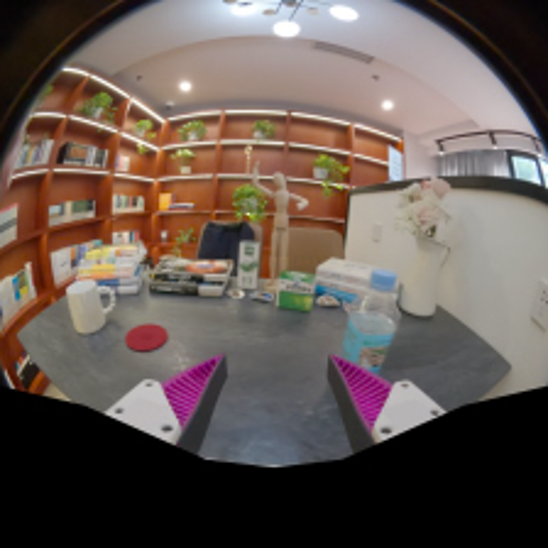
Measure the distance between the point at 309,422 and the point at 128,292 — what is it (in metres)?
0.528

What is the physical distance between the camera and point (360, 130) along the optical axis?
6.630ft

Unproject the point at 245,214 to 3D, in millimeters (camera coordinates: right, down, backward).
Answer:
(-306, -610, -2150)

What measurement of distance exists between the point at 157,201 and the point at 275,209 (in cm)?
138.5

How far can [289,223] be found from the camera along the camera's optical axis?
237.6 cm

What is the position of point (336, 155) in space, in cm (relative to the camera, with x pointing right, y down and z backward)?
(71.2, -137.1, -215.3)

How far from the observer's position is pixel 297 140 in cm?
210.1

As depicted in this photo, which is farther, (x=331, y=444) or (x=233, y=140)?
(x=233, y=140)

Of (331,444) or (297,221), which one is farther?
(297,221)

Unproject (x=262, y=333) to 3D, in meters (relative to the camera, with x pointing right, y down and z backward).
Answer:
(-0.023, 0.112, -0.383)

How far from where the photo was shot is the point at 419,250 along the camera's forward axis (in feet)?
1.475

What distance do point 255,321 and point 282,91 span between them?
7.484 ft

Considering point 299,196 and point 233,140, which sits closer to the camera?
point 233,140

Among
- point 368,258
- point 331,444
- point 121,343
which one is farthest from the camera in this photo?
point 368,258

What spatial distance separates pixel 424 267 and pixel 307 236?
112.7 cm

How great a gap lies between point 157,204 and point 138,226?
34.8 centimetres

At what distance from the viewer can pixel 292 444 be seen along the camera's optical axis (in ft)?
0.532

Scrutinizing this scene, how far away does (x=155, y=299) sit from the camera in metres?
0.470

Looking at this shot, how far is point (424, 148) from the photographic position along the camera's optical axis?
6.330 ft

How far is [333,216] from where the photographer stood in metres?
2.386

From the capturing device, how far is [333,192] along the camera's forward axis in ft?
7.544

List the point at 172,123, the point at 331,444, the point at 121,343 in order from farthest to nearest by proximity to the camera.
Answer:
the point at 172,123, the point at 121,343, the point at 331,444

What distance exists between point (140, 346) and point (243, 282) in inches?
13.62
